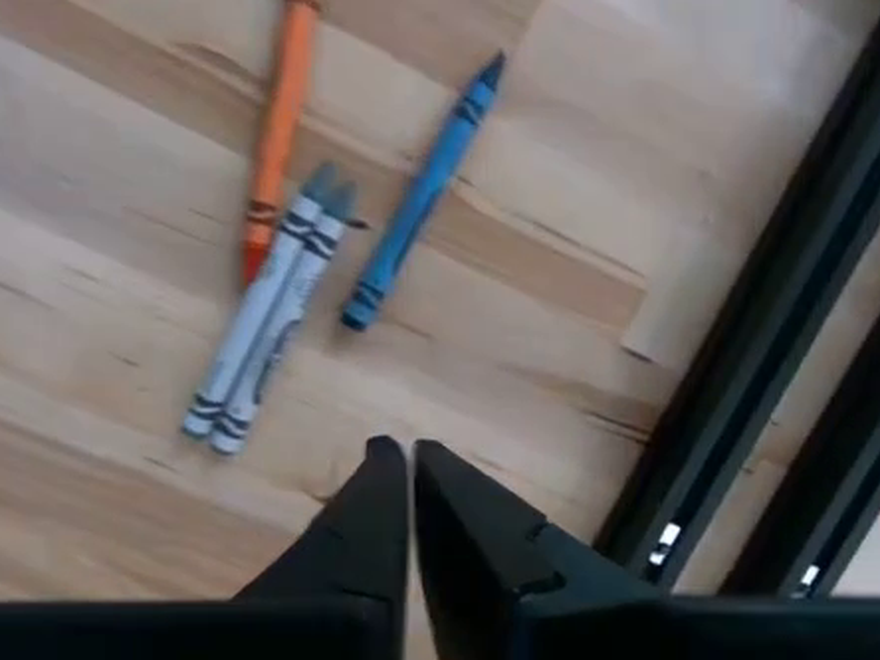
Would a leftward move of the gripper carry it away from the orange crayon at (288, 96)? Answer in JSON.
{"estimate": false}
so is the blue crayon at (464, 121) more than 300 mm from the fingertips in a straight line or what? Answer in JSON.
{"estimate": false}
would the gripper's fingertips end up beyond the orange crayon at (288, 96) after going 60 mm forward? Answer in JSON.
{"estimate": false}
